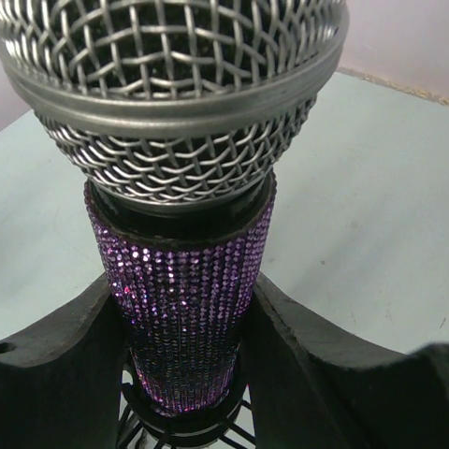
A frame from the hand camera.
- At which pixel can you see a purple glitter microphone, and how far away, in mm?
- x=180, y=271, 78 mm
